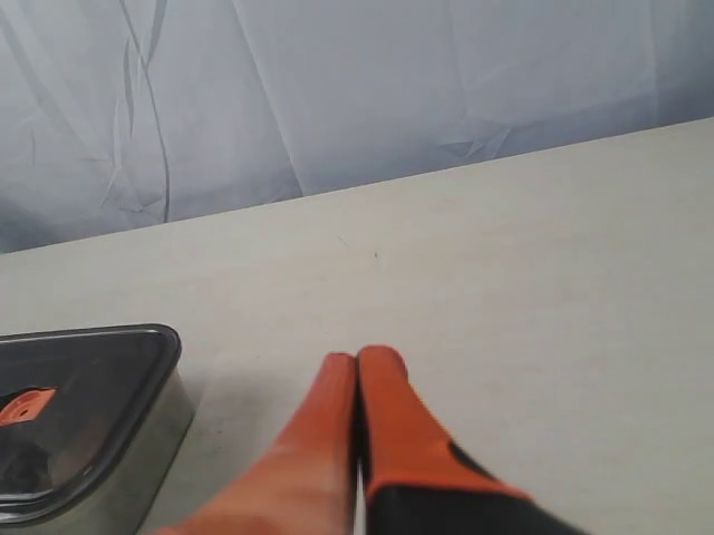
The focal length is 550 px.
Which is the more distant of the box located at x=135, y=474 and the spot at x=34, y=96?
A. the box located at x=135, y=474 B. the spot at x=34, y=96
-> B.
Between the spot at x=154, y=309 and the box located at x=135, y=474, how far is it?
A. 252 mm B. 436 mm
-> A.
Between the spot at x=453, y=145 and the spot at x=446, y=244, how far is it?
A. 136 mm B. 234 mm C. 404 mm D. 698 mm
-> B.
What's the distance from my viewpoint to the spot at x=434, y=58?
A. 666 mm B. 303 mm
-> A.
